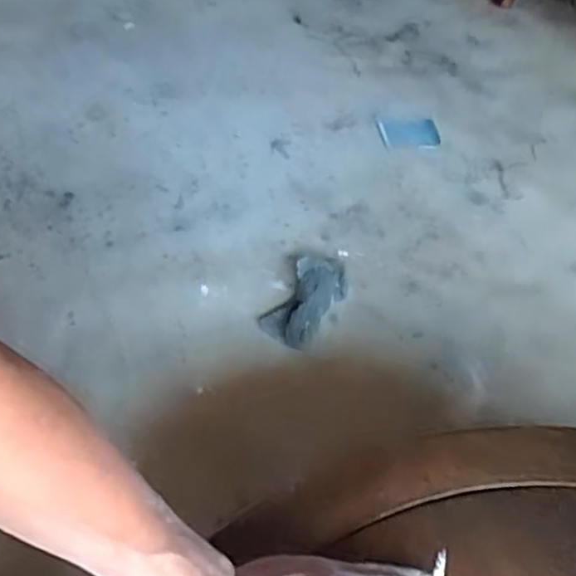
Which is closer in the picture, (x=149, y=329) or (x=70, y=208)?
(x=149, y=329)

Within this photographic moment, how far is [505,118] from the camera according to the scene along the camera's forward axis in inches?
58.50

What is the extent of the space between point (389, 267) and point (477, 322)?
16.7 centimetres

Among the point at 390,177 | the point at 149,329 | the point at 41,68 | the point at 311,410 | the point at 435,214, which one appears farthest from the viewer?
the point at 41,68

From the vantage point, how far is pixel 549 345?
0.96 meters

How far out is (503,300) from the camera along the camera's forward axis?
101.8cm

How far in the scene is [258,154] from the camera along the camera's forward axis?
1319mm

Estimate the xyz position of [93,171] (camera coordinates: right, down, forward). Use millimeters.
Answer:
(-377, -226, 1246)

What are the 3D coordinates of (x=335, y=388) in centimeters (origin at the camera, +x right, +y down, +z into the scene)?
(6.7, 14.0, 87.6)

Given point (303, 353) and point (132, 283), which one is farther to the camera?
point (132, 283)

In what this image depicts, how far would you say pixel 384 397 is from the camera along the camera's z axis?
2.866 feet

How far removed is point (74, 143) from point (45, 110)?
0.732 feet

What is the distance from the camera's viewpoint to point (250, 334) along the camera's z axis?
3.070ft

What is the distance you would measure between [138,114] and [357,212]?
59.1cm

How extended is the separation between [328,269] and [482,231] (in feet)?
1.05

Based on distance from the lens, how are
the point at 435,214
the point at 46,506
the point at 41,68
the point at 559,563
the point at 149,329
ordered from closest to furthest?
the point at 46,506 < the point at 559,563 < the point at 149,329 < the point at 435,214 < the point at 41,68

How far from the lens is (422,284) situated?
1019mm

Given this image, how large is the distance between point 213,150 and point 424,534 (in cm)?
104.0

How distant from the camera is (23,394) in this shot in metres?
0.34

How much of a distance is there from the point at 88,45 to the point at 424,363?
1328mm

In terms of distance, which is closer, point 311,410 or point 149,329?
point 311,410

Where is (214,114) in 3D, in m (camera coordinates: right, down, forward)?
(-0.162, -0.384, 1.421)

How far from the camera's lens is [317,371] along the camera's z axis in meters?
0.89
